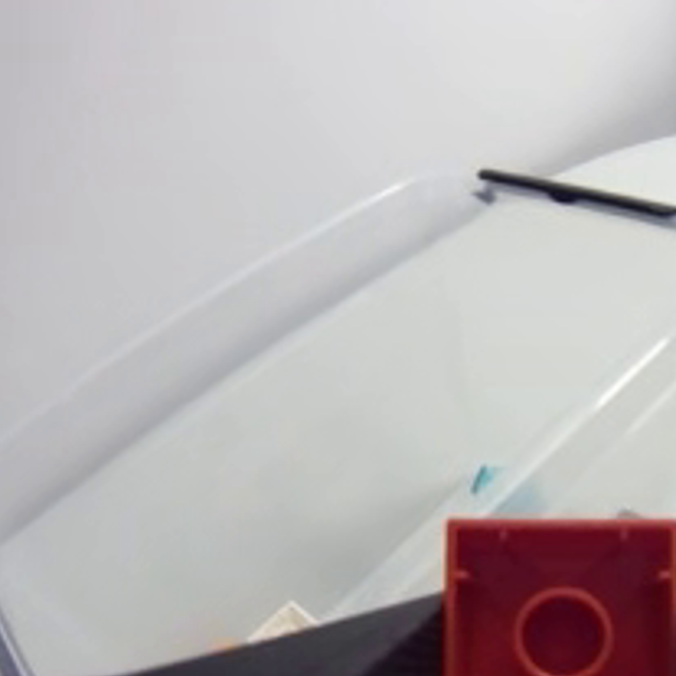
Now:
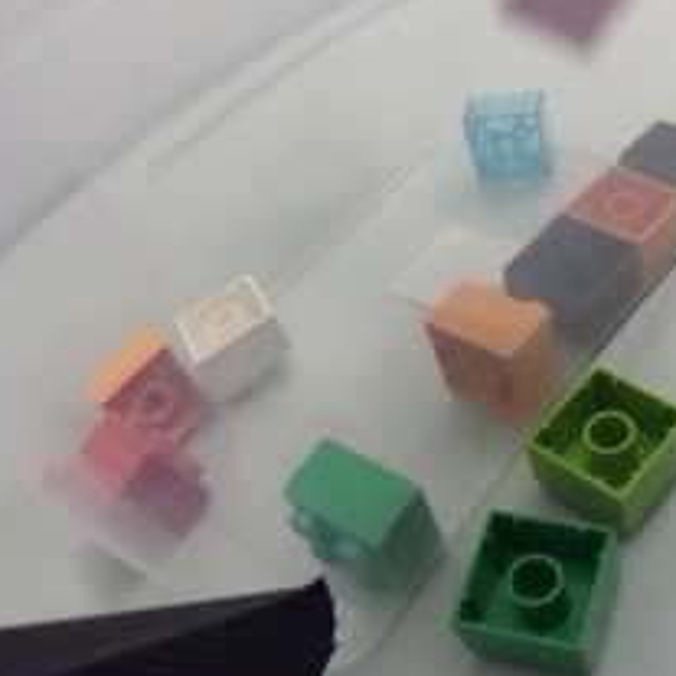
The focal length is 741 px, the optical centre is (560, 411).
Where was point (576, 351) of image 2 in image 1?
out of view
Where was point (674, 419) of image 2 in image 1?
out of view
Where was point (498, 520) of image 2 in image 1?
out of view
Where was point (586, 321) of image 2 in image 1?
out of view
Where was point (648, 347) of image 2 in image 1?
out of view
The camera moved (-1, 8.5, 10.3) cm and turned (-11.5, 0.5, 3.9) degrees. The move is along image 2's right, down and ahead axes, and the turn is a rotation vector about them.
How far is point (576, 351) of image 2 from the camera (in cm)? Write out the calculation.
In image 1: out of view, so can't triangulate
Depth by eye ≈ 22.0 cm
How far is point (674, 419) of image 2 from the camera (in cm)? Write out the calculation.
In image 1: out of view, so can't triangulate
Depth by eye ≈ 19.2 cm
